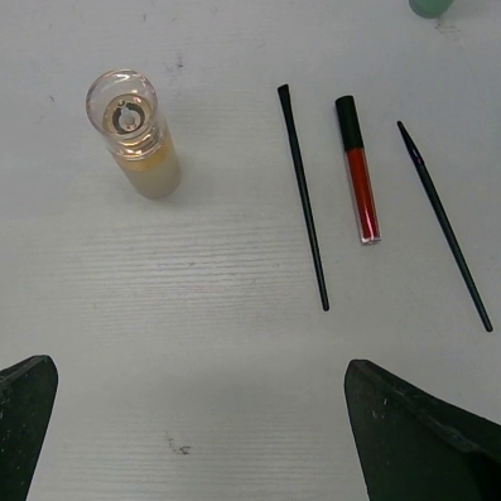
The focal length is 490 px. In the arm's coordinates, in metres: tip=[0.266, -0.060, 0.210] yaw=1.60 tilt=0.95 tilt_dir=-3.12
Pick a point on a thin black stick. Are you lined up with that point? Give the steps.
Thin black stick: pixel (283, 88)
Where the gripper would land if it went straight down: (208, 354)
Offset right in the picture ≈ 0.053 m
Offset up in the picture ≈ 0.188 m
Picture right, in the arm's axes = (cos(yaw), sin(yaw)) = (cos(1.60), sin(1.60)) = (-0.029, 1.000)
Picture up, in the arm's axes = (-sin(yaw), cos(yaw)) = (-1.000, -0.029)
Move = offset right · picture right + offset up · picture up = 0.053 · (-0.029, 1.000) + 0.188 · (-1.000, -0.029) = (-0.190, 0.048) m
New position = tip + move = (0.266, -0.060) + (-0.190, 0.048) = (0.076, -0.012) m
Distance to move = √((-0.190)² + 0.048²) = 0.196 m
Lined up (within 0.02 m)? 0.196 ≥ 0.02, so no
